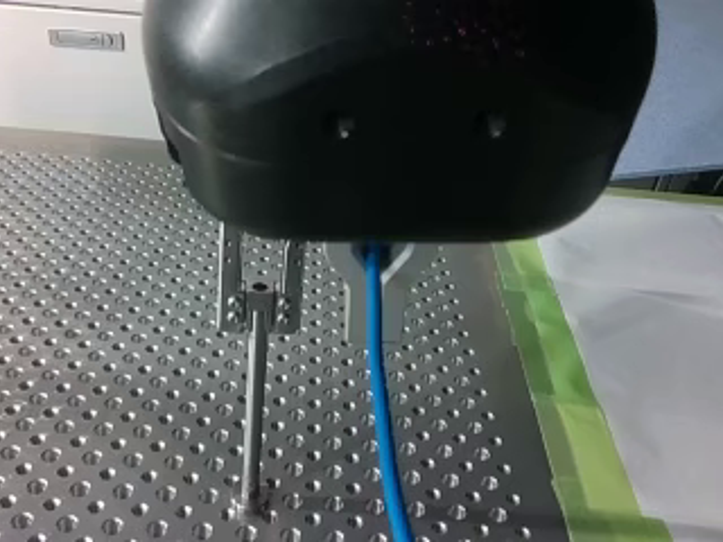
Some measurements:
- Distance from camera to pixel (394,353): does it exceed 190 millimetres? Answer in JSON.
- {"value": true}
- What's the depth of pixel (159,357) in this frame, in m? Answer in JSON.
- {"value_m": 0.405}
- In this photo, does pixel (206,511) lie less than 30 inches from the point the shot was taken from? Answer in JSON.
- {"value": true}
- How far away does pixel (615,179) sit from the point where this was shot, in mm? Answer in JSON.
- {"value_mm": 750}
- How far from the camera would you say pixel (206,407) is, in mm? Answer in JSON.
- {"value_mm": 373}
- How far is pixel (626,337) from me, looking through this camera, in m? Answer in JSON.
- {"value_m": 0.496}
